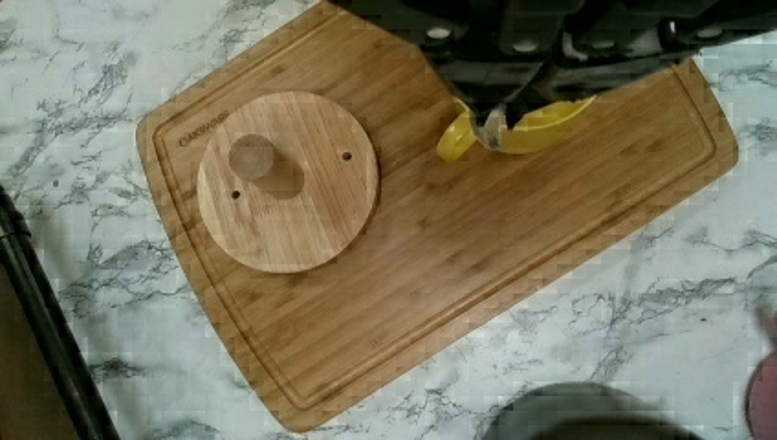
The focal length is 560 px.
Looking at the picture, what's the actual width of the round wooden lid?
13.9cm
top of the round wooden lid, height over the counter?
11.0cm
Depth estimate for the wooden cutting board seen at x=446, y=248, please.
43.2cm
